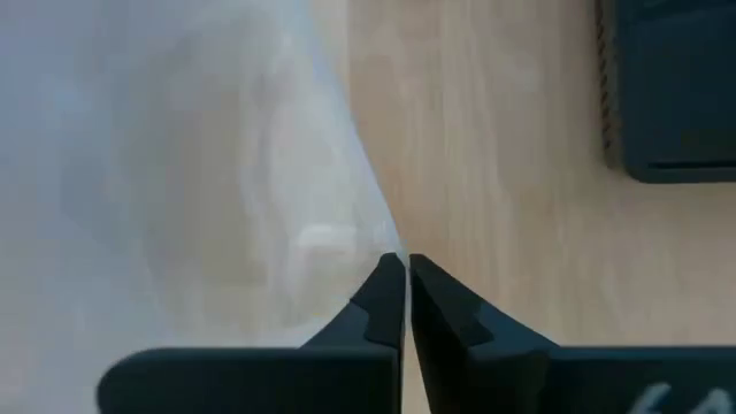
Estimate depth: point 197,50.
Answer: 8.8 inches
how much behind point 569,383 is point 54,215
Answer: 7.7 inches
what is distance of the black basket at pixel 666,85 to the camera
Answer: 6.6 inches
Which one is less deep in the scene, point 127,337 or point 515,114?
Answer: point 515,114
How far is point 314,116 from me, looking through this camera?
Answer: 8.0 inches
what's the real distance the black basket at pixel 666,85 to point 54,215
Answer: 13.6 inches
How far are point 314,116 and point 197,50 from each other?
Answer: 3.5 inches
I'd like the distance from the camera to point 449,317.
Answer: 2.7 inches
